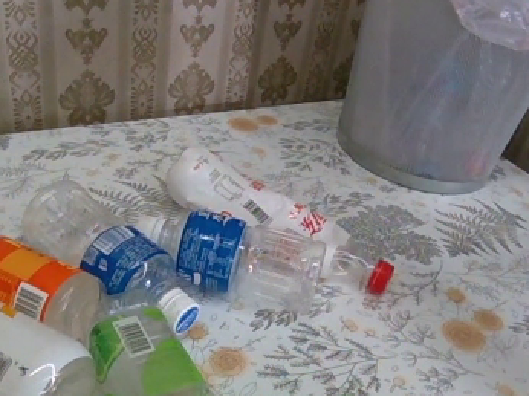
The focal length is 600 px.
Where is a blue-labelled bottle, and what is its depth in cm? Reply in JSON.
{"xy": [263, 268], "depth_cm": 54.2}
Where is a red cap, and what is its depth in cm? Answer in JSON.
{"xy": [382, 271], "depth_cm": 54.6}
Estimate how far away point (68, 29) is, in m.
0.64
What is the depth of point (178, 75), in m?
0.76
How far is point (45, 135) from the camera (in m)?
0.67
